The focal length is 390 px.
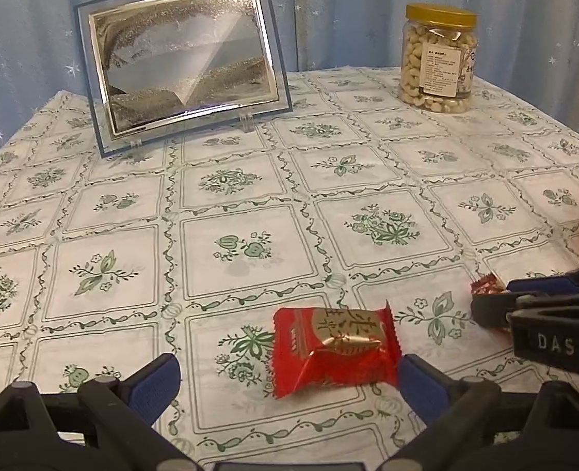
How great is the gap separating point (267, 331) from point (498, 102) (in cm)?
51.3

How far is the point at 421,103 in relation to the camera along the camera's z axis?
0.467 meters

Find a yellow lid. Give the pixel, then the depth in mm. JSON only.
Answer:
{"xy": [441, 17], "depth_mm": 397}

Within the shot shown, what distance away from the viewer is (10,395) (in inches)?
2.88

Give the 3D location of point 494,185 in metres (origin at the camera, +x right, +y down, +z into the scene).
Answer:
(0.188, -0.049, 0.320)

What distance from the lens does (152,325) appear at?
0.694 feet

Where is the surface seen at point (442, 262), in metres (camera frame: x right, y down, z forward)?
(0.104, 0.017, 0.247)

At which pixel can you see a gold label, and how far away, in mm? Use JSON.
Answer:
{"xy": [336, 346], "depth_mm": 168}

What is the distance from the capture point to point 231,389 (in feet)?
0.592

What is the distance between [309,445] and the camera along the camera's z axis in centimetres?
15.6

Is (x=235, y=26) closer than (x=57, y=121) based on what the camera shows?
Yes

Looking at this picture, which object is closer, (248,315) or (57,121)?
(248,315)

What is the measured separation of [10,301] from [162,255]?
4.90 inches

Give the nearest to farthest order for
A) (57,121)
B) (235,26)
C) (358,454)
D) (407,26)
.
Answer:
(358,454) → (235,26) → (407,26) → (57,121)

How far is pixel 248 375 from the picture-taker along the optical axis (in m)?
0.187

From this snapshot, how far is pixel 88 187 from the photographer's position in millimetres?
335

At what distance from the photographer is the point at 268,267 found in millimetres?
248

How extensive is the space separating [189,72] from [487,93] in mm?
458

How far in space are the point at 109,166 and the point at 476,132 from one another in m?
0.413
